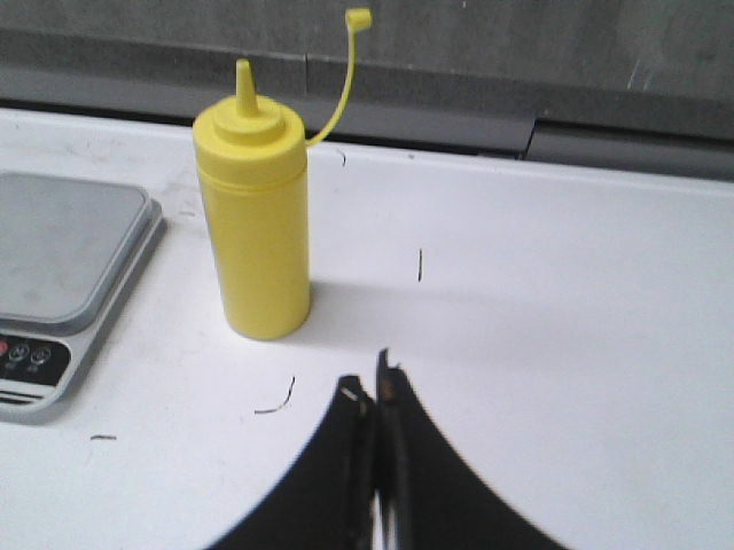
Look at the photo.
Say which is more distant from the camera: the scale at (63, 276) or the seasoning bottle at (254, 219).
the scale
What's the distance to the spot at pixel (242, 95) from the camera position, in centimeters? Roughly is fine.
30 centimeters
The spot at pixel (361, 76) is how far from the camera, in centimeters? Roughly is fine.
53 centimeters
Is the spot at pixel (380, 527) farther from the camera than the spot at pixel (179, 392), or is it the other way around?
the spot at pixel (179, 392)
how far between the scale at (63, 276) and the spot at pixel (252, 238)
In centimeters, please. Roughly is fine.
16 centimeters
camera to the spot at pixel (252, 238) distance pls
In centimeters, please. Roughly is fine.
33 centimeters
